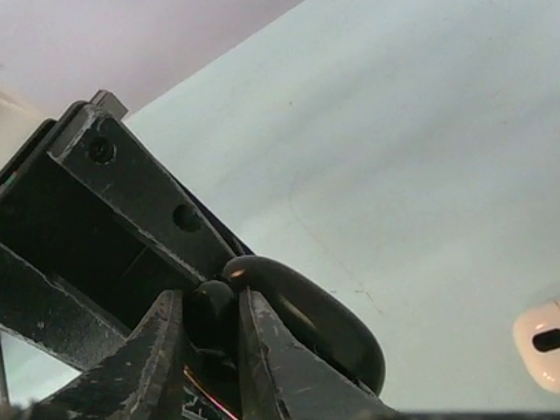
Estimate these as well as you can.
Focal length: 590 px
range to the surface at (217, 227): 19 cm
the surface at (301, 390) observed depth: 8 cm
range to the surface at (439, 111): 52 cm
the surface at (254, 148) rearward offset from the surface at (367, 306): 15 cm
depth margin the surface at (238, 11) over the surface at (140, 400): 67 cm
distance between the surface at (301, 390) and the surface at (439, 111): 47 cm
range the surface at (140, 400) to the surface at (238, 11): 73 cm
